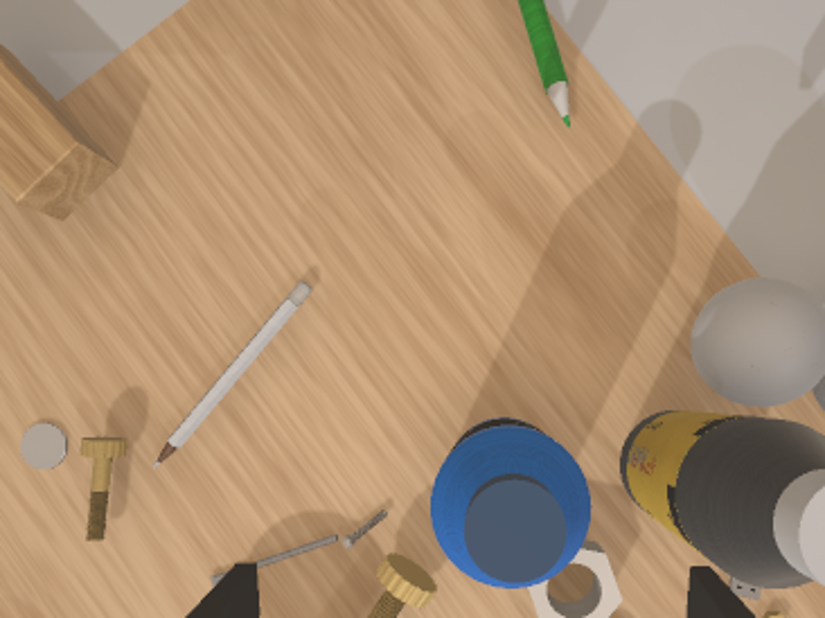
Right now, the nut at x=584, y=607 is 15.0 centimetres from the gripper tips.
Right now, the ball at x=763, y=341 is 15.9 centimetres from the gripper tips.
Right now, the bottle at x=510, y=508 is 3.2 centimetres from the gripper tips.
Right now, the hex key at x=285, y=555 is 17.2 centimetres from the gripper tips.
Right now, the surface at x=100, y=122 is 30.6 centimetres from the gripper tips.
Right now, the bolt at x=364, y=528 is 15.1 centimetres from the gripper tips.
